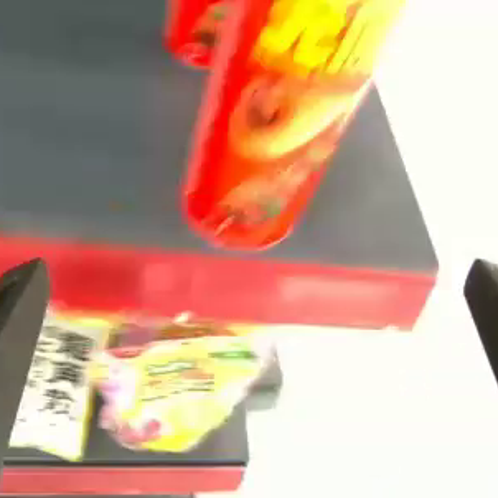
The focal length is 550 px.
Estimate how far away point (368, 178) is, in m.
0.345
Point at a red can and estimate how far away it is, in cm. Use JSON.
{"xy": [289, 83], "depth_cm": 21.0}
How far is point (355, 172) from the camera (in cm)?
34.6
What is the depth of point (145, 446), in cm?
63.3
